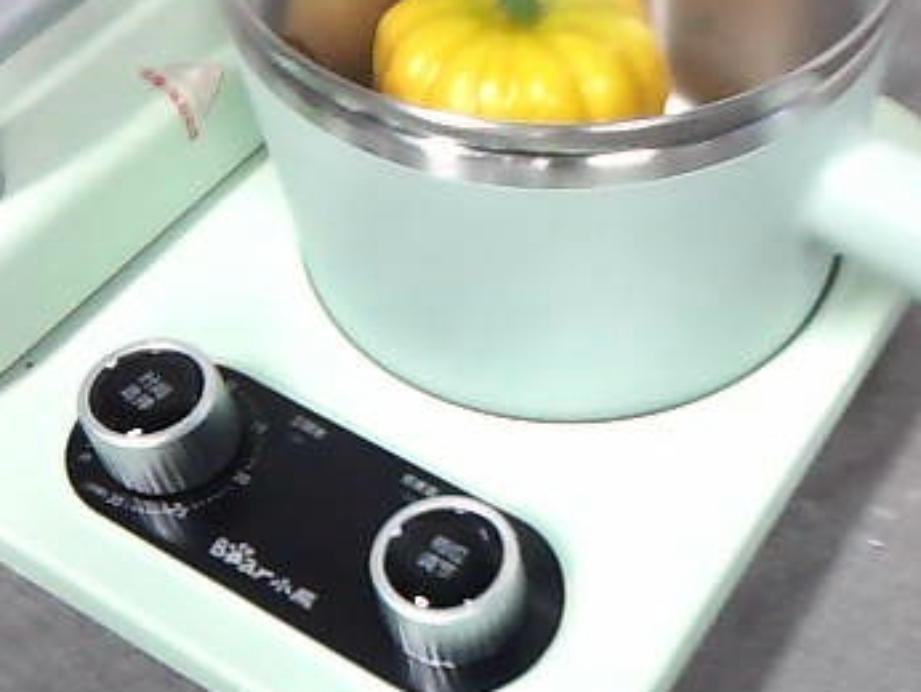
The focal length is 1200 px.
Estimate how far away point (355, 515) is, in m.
0.290
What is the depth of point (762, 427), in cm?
30.6
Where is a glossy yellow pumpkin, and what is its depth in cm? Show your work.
Pixel: (504, 38)
Edge pixels: (376, 33), (653, 33)
Size in pixels = 653 − 376 = 277 px
True size ≈ 7.4 cm
Distance from the camera = focal length × true size / size in pixels = 1200 × 7.4 / 277 = 32.1 cm
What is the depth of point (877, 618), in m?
0.340
